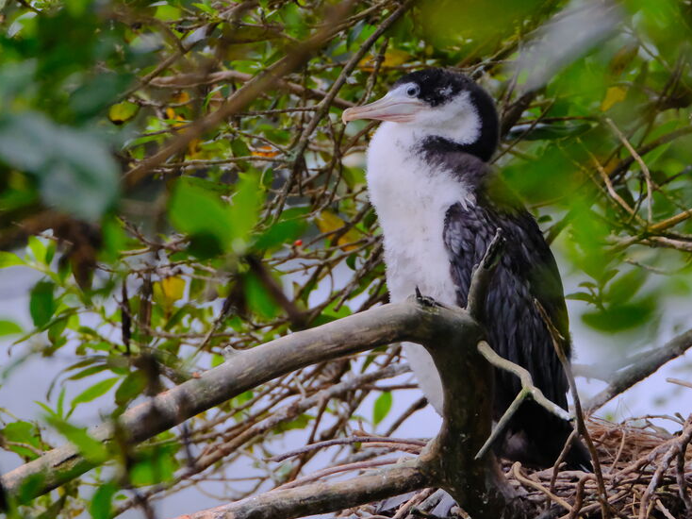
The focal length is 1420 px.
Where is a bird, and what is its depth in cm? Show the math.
Position in the image: (458, 233)
Edge pixels: (403, 76), (553, 462)
Span in the image = sqrt((553 - 403)**2 + (462 - 76)**2) = 414 px
Real span ~ 48.0 cm
Distance from the camera = focal length * real span / span in the image = 1420 * 48.0 / 414 = 164.6 cm
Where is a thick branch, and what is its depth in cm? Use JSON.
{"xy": [683, 343], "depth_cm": 159.3}
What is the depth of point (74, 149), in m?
0.835
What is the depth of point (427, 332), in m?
1.245
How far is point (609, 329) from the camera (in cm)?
97.5
